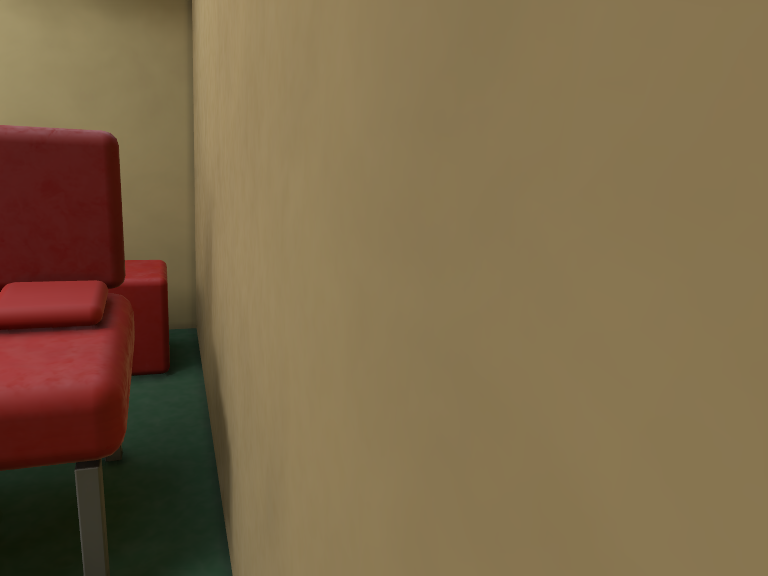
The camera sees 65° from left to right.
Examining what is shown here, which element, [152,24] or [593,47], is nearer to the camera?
[593,47]

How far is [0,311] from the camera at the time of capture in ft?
4.72

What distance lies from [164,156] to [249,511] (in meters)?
1.96

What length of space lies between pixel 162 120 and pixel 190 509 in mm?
1682

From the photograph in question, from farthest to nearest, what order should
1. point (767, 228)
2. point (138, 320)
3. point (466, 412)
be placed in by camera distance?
point (138, 320)
point (466, 412)
point (767, 228)

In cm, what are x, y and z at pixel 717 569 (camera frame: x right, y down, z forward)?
(9.1, 7.6, 16.3)

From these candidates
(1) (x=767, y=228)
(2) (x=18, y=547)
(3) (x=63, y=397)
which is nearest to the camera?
(1) (x=767, y=228)

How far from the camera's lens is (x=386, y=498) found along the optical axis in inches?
16.29

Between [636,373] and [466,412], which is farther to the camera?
[466,412]

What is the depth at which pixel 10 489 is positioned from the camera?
1.75 metres

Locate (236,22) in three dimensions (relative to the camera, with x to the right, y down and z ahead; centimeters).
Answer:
(-27.5, -49.6, 112.3)

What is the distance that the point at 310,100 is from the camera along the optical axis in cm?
58.9

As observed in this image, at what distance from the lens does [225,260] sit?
4.786 feet

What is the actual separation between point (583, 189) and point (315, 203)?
398 millimetres

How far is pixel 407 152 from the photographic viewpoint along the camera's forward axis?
0.36 meters

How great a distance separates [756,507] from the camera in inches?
5.98

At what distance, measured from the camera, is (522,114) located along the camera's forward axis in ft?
0.80

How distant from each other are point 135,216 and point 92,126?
414 mm

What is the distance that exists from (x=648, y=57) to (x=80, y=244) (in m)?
1.78

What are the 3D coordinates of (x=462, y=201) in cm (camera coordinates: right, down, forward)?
(3.9, -4.3, 29.6)

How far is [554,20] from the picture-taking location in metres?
0.22

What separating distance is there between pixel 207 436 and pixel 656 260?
6.888 feet
